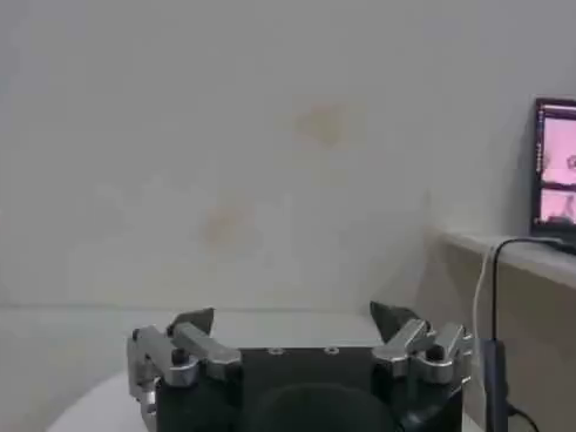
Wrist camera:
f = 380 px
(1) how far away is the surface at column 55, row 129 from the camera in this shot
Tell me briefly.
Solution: Around 21.4 inches.
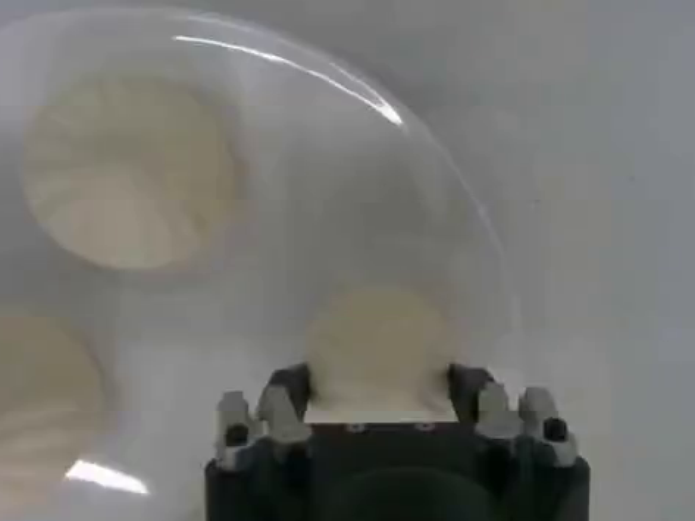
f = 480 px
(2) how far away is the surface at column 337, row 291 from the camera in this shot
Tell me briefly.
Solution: Around 8.7 inches.
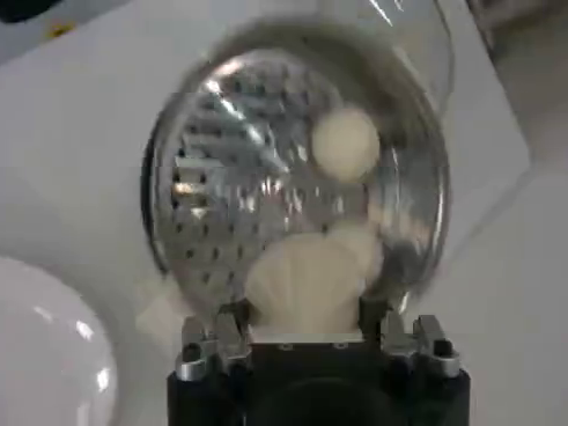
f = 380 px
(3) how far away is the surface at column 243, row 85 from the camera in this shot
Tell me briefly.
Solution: Around 14.5 inches.
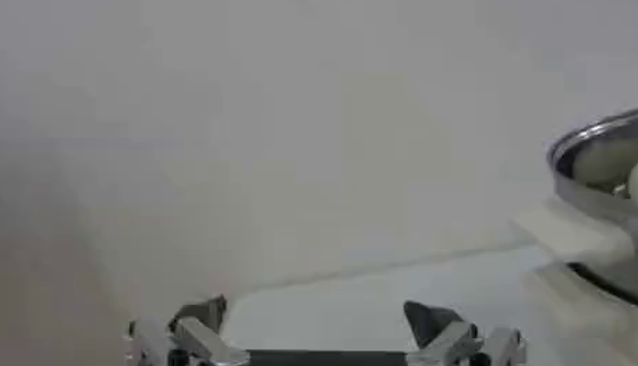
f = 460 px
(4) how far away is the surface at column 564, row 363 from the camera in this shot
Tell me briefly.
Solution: Around 18.2 inches.
